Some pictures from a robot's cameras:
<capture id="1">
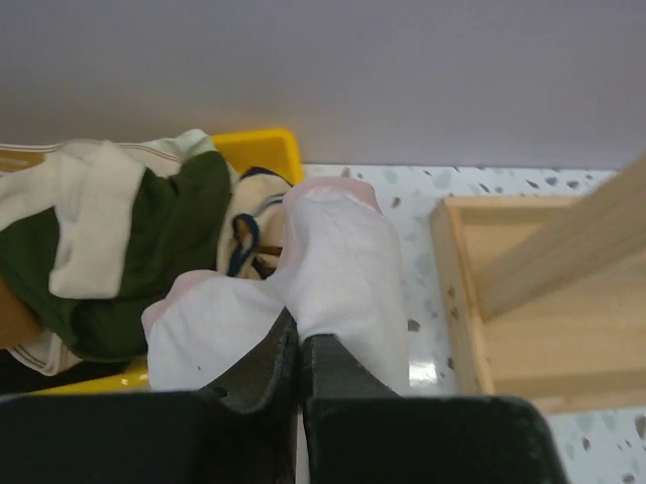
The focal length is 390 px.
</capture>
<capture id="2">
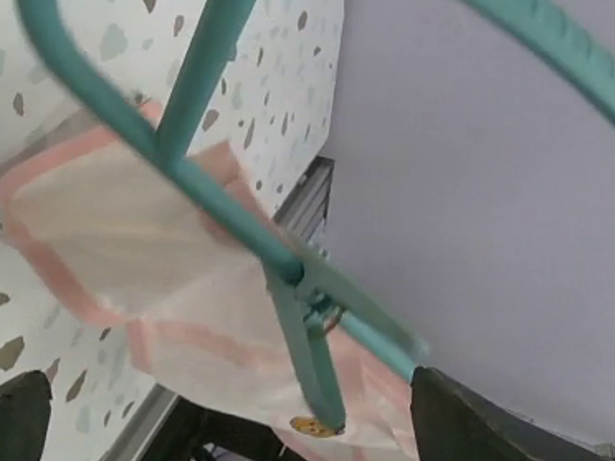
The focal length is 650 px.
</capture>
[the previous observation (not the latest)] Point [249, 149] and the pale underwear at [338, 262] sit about 338 millimetres from each other.
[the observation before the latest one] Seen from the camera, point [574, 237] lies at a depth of 274 millimetres.
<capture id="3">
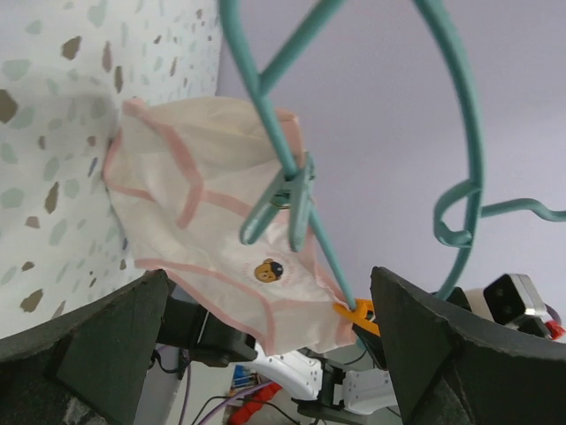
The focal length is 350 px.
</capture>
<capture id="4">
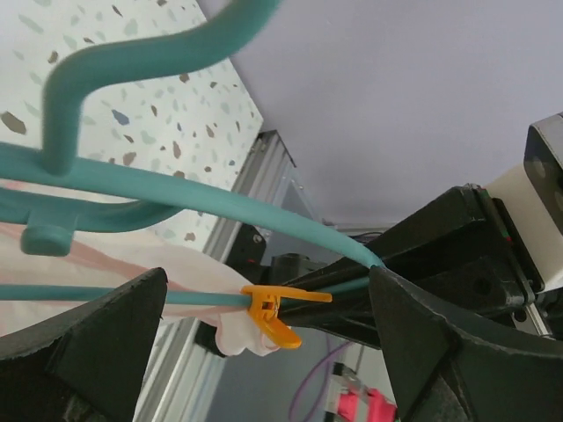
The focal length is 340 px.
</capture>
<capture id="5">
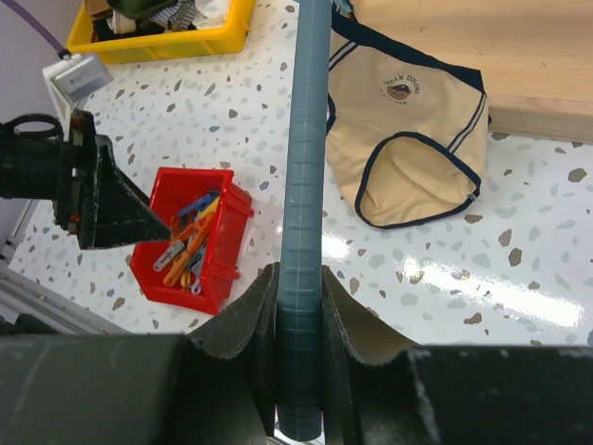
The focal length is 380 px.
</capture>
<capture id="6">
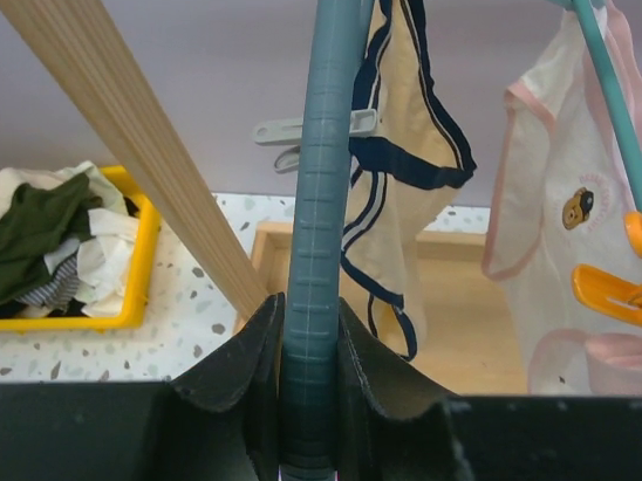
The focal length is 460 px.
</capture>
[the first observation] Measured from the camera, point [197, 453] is 34 millimetres away.
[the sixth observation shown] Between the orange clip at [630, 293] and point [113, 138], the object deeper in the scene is point [113, 138].
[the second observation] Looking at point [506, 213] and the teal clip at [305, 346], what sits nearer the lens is the teal clip at [305, 346].
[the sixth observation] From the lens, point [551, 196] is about 271 millimetres away.
